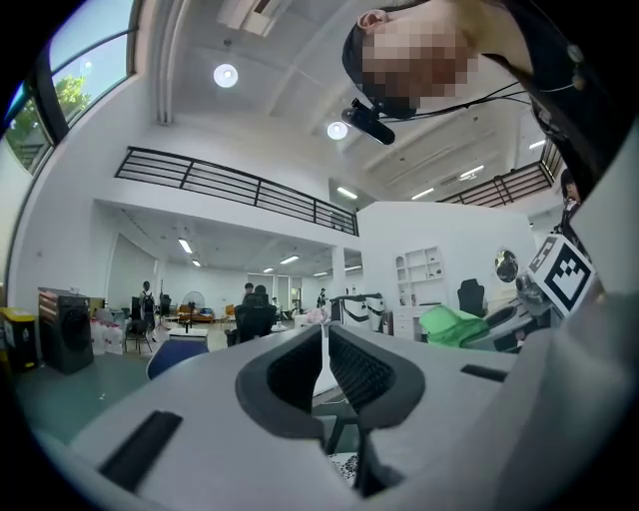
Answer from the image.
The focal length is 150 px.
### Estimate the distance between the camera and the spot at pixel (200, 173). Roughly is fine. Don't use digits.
two hundred twenty-six centimetres

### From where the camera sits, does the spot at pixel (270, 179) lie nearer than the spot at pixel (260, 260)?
yes

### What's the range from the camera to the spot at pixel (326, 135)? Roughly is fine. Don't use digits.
four hundred thirty-four centimetres

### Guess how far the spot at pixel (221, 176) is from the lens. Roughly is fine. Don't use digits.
two hundred forty-eight centimetres

